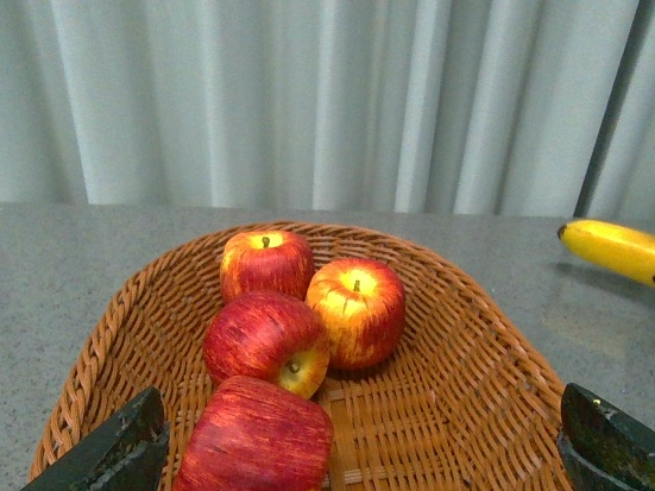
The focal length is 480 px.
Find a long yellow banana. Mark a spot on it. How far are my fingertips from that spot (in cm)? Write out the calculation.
Where the fingertips would meet: at (352, 392), depth ≈ 10.2 cm
Long yellow banana: at (635, 255), depth ≈ 39.1 cm
Forward = object depth - fingertip depth = 39.1 - 10.2 = 28.9 cm
Right of the fingertips ≈ 26.1 cm
Down from the fingertips ≈ -5.3 cm
Total distance = √(forward² + right² + down²) = √(28.9² + 26.1² + (-5.3)²) = 39.3 cm
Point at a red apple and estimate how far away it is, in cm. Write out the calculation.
Position in the image: (357, 296)
Edges: (342, 259), (380, 361)
Apparent size = √((380 - 342)² + (361 - 259)²) = 109 px
True size ≈ 7.2 cm
Distance from the camera = focal length × true size / apparent size = 480 × 7.2 / 109 = 31.7 cm
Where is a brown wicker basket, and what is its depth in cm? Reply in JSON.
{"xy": [447, 478], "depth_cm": 25.0}
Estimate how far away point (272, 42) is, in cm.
56.1
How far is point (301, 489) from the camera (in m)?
0.19
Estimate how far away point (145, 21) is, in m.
0.55
